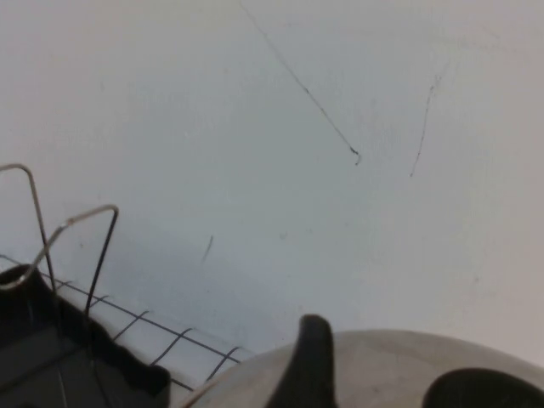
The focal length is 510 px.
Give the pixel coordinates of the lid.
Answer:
(382, 374)

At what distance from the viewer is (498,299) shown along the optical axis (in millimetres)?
312

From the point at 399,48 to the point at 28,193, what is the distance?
1.188ft

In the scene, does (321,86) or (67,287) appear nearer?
(321,86)

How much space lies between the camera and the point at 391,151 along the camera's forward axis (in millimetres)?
308

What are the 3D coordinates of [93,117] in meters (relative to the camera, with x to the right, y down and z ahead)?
(-0.138, -0.076, 0.406)

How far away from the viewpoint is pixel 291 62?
313mm

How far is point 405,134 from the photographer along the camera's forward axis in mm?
300

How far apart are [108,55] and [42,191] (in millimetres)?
160

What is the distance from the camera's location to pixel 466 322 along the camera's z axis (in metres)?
0.326

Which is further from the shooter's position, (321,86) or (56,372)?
(56,372)

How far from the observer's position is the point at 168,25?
0.343 meters

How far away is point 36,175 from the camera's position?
0.468m

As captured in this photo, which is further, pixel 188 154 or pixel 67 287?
pixel 67 287

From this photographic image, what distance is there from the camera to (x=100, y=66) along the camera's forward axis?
38.3 centimetres

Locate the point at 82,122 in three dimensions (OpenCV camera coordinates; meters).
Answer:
(-0.151, -0.074, 0.415)

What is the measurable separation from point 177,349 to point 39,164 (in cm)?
20.3
